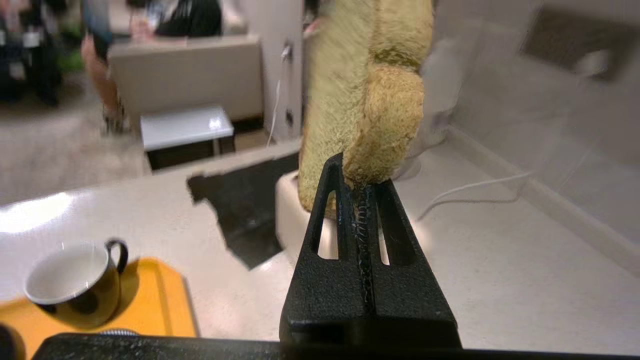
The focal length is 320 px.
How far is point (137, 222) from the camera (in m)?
0.58
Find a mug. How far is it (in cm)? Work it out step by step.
Pixel: (72, 286)
Edges: (66, 322), (82, 244)
Span in pixels = √((82 - 66)² + (322 - 244)²) = 80 px
True span ≈ 9.5 cm
Distance from the camera = focal length × true span / span in pixels = 320 × 9.5 / 80 = 38.0 cm
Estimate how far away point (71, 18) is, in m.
2.69
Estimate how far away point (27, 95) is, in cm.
240.1
